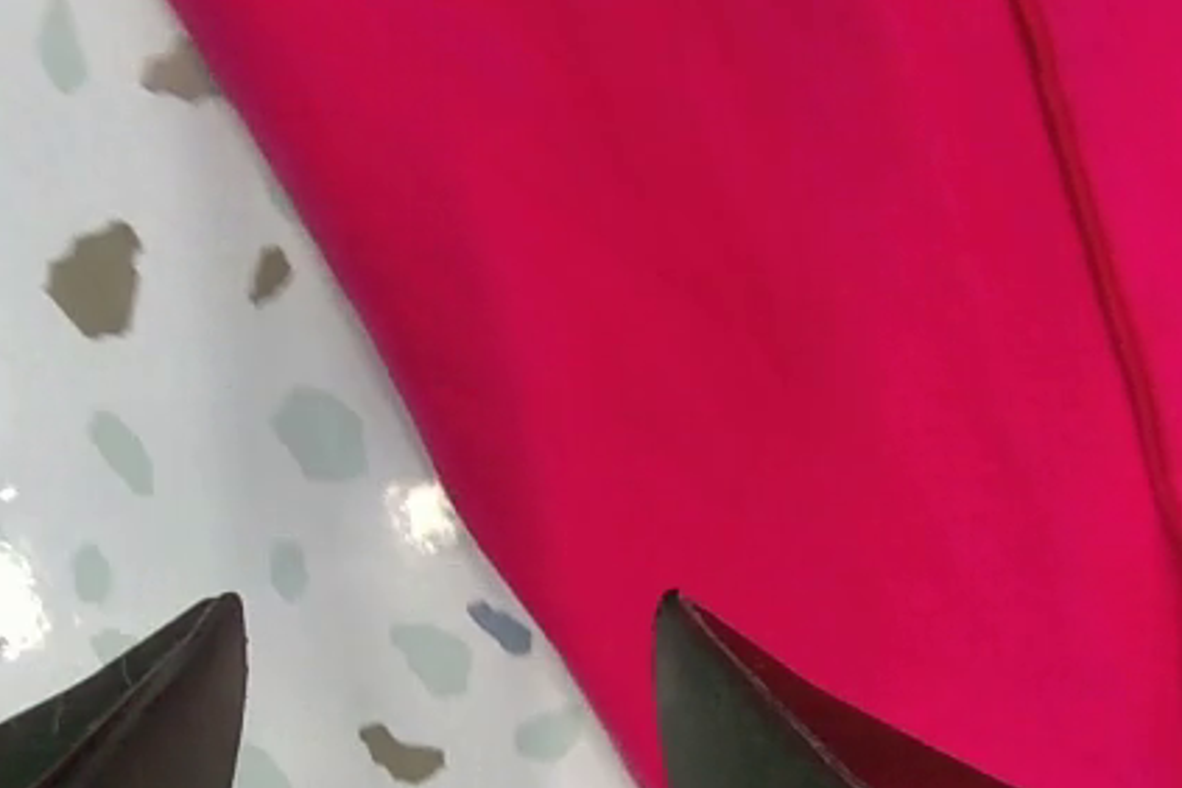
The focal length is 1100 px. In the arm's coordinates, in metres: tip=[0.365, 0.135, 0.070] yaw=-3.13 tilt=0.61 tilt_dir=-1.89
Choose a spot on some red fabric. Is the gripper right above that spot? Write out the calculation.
Red fabric: pixel (797, 171)
Where the gripper would land: (376, 495)
Gap right in the picture ≈ 0.078 m
Gap up in the picture ≈ 0.058 m
Picture right, in the arm's axes = (cos(yaw), sin(yaw)) = (cos(-3.13), sin(-3.13)) = (-1.000, -0.012)
Picture up, in the arm's axes = (-sin(yaw), cos(yaw)) = (0.012, -1.000)
Move = gap right × picture right + gap up × picture up = 0.078 × (-1.000, -0.012) + 0.058 × (0.012, -1.000) = (-0.077, -0.059) m
New position = tip + move = (0.365, 0.135) + (-0.077, -0.059) = (0.288, 0.076) m
Distance to move = √((-0.077)² + (-0.059)²) = 0.097 m
Lined up (within 0.02 m)? 0.097 ≥ 0.02, so no
